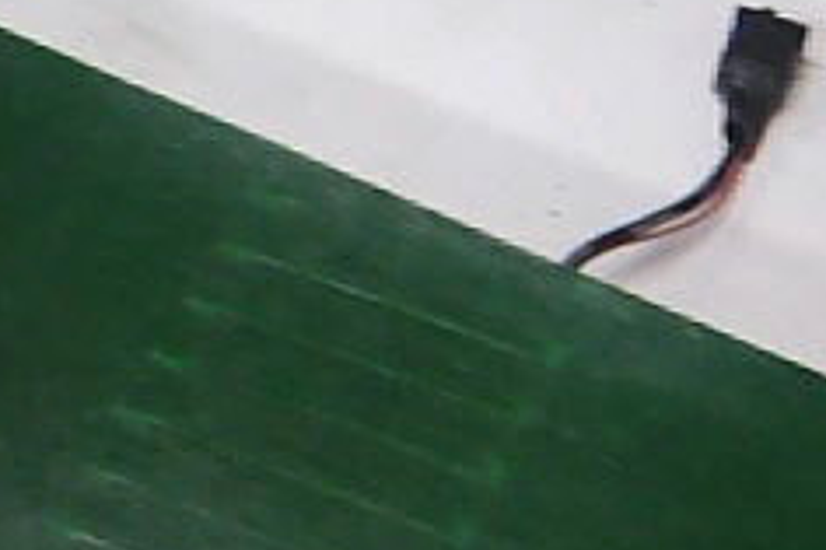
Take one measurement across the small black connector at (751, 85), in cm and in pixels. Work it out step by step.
Actual size ≈ 3.9 cm
Opposite edges: (732, 146), (775, 16)
Size in the image = √((775 − 732)² + (146 − 16)²) = 137 px
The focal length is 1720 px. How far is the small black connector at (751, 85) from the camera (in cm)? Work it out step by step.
Depth = focal length × actual size ÷ size in the image = 1720 × 3.9 ÷ 137 = 49.0 cm
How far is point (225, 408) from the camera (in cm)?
36.0
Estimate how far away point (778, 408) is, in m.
0.354
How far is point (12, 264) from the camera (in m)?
0.378
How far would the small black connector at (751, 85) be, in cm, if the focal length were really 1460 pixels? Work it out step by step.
Depth = focal length × actual size ÷ size in the image = 1460 × 3.9 ÷ 137 = 41.6 cm
